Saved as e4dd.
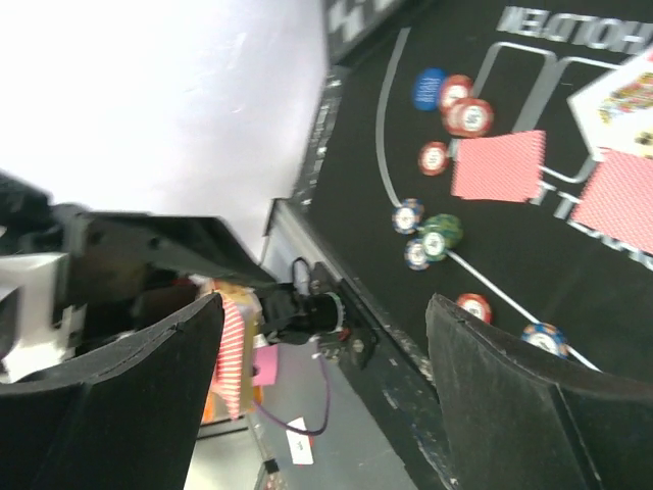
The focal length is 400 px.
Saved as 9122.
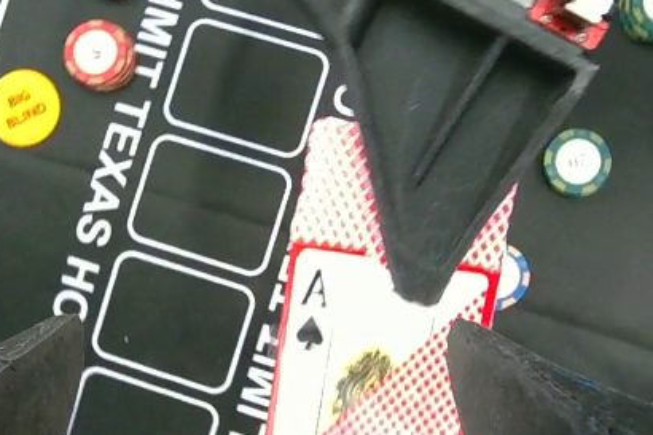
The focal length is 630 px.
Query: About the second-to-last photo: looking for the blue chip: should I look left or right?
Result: right
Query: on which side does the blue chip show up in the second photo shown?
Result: right
